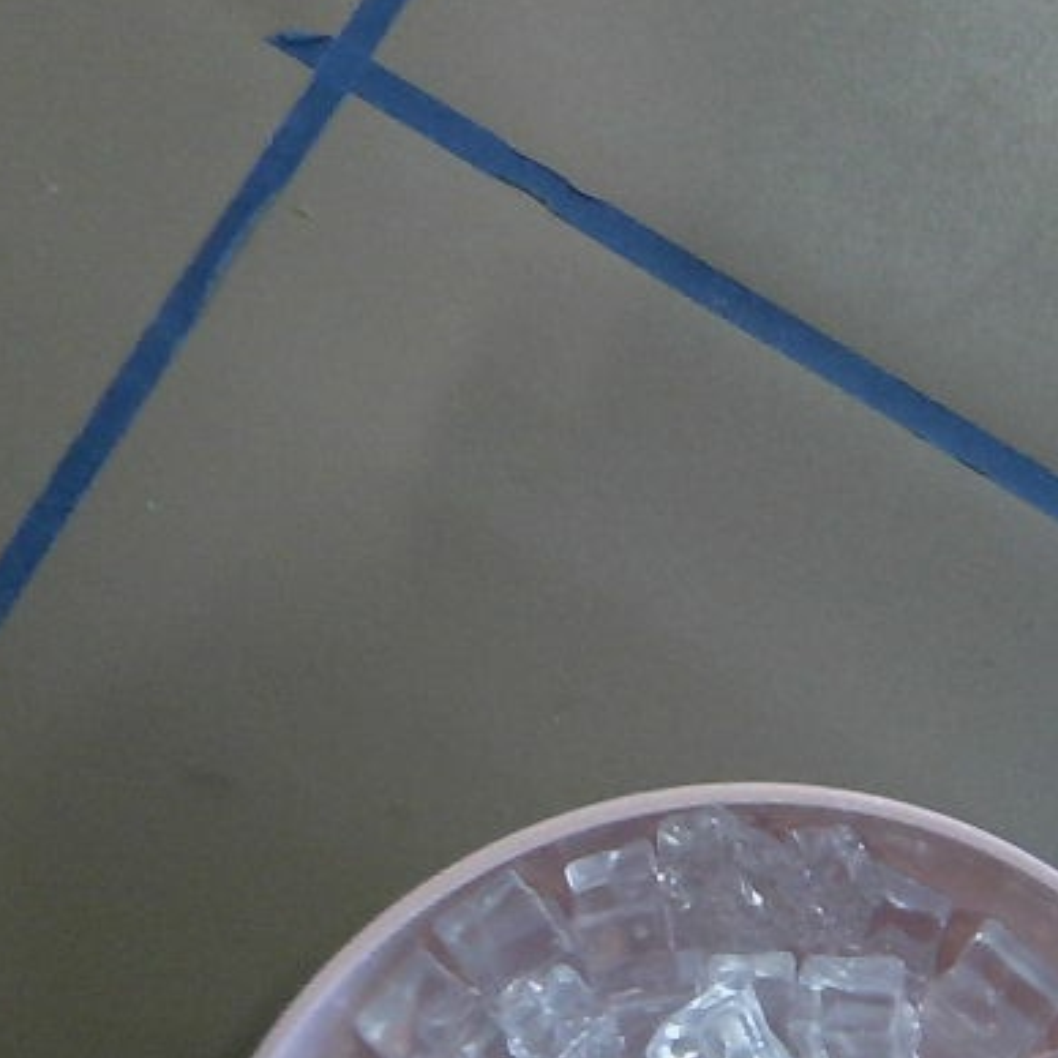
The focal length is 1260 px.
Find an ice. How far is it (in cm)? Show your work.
Position in the image: (560, 1034)
Edge pixels: (510, 1051), (600, 1006)
Size in the image = √((600 − 510)² + (1051 − 1006)²) = 101 px
True size ≈ 1.9 cm
Depth = focal length × true size ÷ size in the image = 1260 × 1.9 ÷ 101 = 23.7 cm
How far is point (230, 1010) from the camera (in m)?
0.293
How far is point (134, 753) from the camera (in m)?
0.293
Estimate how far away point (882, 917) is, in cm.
24.6
